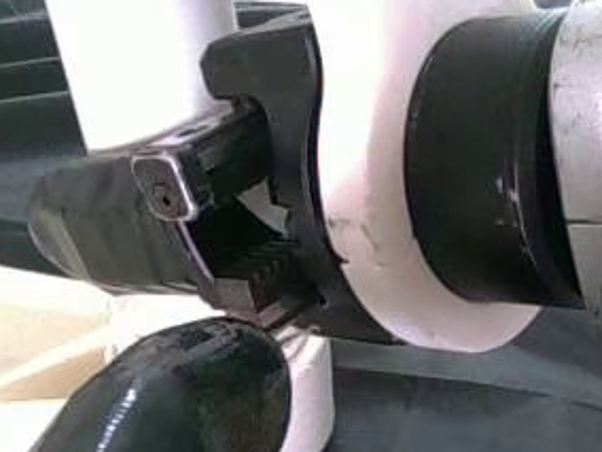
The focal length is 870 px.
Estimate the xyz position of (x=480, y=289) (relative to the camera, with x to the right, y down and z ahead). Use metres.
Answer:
(0.024, 0.008, 0.112)

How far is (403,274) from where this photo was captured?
11.3cm

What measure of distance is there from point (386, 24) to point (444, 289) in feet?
0.115

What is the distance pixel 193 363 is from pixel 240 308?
0.099 feet

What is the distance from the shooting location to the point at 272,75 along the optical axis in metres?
0.116

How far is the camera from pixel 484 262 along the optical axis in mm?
107

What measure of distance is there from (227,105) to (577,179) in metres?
0.057

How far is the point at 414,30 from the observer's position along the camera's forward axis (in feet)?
0.363

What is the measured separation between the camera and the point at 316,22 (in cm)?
11.1

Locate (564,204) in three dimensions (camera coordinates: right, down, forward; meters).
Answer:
(0.030, -0.003, 0.097)

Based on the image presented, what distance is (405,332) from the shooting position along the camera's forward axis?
0.119 meters

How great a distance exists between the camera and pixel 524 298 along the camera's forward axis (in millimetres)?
109

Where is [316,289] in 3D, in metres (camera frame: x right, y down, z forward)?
(0.003, 0.009, 0.118)

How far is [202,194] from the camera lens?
112mm

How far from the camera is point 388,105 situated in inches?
4.29

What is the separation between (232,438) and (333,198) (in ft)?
0.120

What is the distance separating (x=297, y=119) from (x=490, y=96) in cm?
2.5

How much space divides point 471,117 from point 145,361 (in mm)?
47
